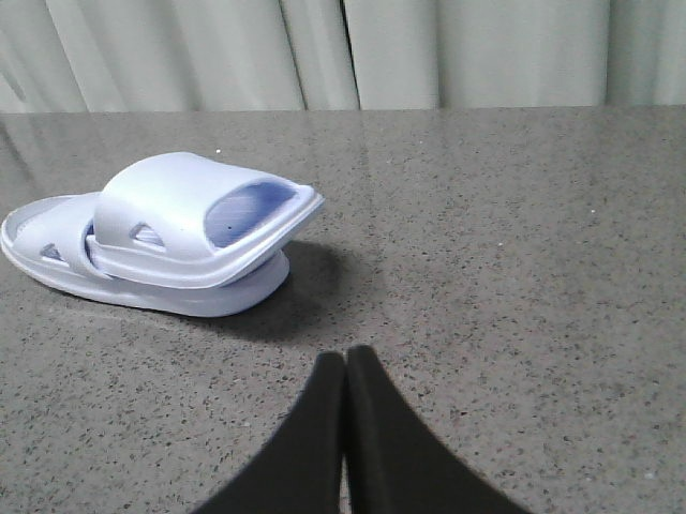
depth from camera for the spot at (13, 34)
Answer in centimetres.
The camera is 77.3 centimetres from the spot at (13, 34).
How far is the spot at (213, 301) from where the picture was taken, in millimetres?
Maybe 327 millimetres.
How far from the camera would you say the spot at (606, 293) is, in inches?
Looks like 12.2 inches.
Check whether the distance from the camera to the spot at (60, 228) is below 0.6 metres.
Yes.
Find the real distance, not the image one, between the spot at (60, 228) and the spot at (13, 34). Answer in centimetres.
My estimate is 57.8 centimetres.
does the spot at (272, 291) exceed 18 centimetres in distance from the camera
Yes.
